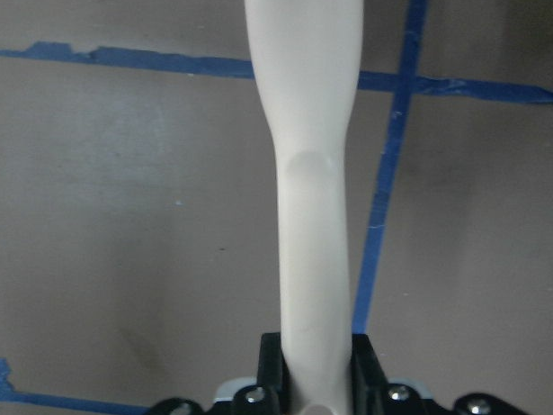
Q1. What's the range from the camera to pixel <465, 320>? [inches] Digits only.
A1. 10.7

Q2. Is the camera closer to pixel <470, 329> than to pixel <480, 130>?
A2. no

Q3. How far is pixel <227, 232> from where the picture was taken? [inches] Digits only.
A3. 10.5

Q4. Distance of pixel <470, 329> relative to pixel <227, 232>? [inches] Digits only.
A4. 6.7

